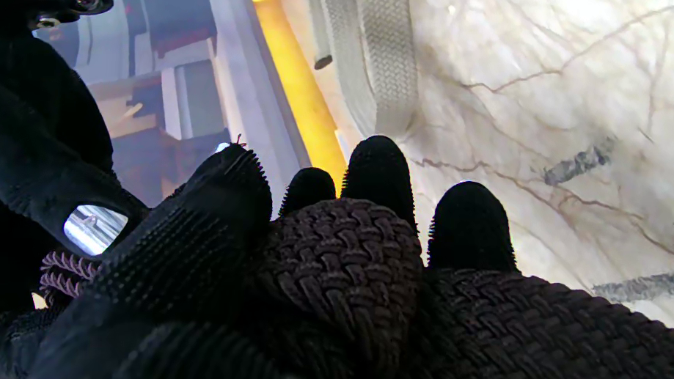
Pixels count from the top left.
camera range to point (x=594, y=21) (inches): 6
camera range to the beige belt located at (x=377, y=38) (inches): 12
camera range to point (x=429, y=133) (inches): 13
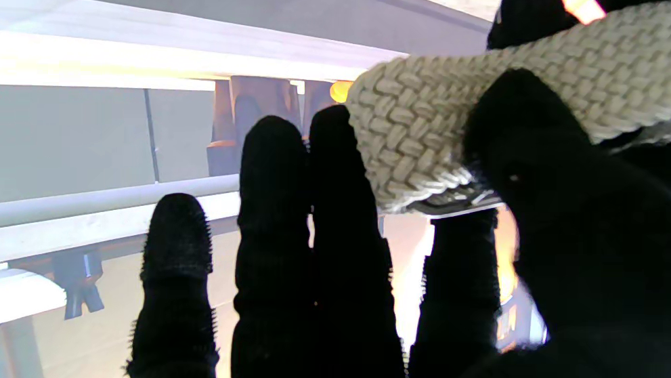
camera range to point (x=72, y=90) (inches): 12
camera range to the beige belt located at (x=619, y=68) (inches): 4
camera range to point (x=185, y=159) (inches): 14
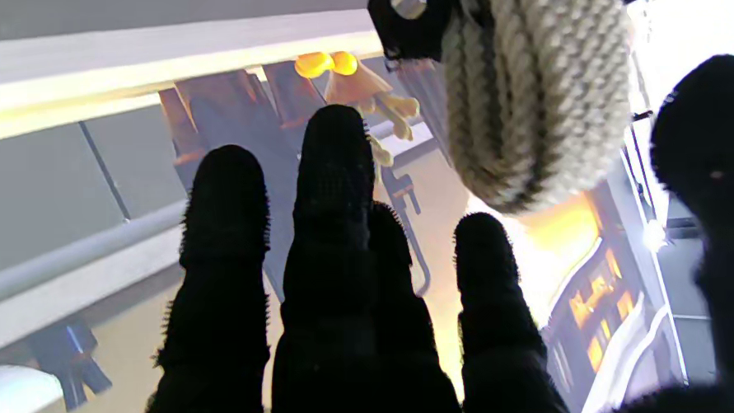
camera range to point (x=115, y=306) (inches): 14
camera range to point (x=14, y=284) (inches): 13
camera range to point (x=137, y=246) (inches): 15
